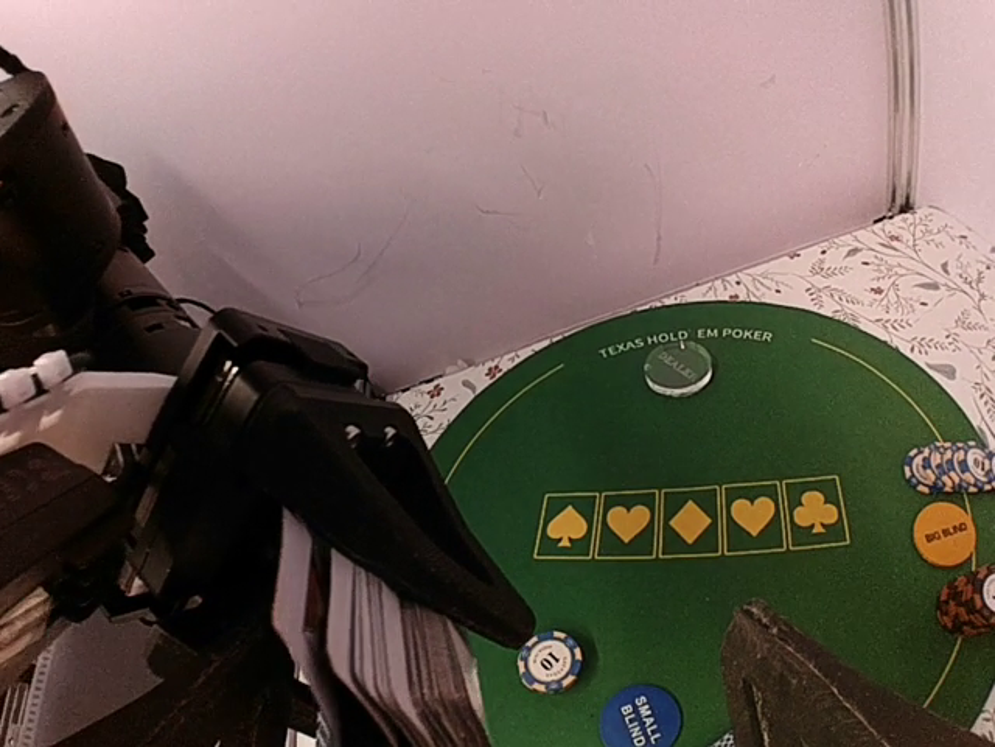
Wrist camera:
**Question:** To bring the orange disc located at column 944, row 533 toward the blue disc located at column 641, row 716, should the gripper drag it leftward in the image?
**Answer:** Yes.

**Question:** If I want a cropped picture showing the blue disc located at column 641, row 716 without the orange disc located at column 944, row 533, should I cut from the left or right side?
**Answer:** Right.

